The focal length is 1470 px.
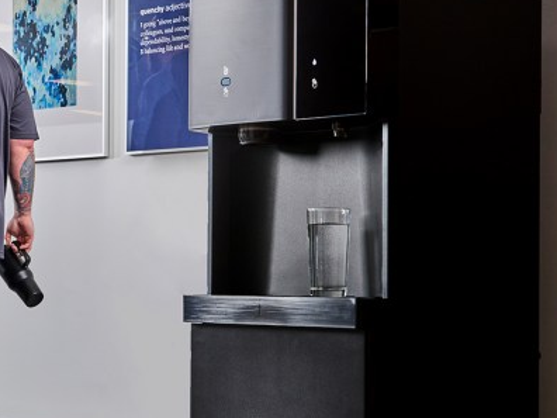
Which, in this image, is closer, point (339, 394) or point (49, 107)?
point (339, 394)

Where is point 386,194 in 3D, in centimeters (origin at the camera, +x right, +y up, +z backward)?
(15, 2, -204)

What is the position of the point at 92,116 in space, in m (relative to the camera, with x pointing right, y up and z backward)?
(-0.61, 0.30, -4.78)

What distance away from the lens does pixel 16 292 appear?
15.0 ft

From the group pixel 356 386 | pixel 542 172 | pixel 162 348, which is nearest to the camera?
pixel 356 386

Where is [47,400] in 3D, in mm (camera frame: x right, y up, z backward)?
(-778, -646, -4900)

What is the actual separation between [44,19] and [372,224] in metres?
3.05

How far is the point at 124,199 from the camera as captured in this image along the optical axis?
468 centimetres

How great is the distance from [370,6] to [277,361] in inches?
20.3

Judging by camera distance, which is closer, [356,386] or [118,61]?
[356,386]

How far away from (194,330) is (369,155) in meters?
0.37

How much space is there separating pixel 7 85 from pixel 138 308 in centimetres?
87

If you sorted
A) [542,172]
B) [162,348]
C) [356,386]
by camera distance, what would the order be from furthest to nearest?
1. [162,348]
2. [542,172]
3. [356,386]

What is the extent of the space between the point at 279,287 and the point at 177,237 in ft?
7.50

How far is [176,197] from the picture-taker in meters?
4.50

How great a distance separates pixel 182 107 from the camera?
14.5 ft

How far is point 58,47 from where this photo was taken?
193 inches

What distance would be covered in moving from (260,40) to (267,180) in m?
0.24

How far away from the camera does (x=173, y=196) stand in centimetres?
451

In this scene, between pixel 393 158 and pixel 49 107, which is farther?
pixel 49 107

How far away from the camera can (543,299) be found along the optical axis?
2.37 meters

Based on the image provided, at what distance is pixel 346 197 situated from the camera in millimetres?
2155

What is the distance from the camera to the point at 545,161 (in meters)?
2.38
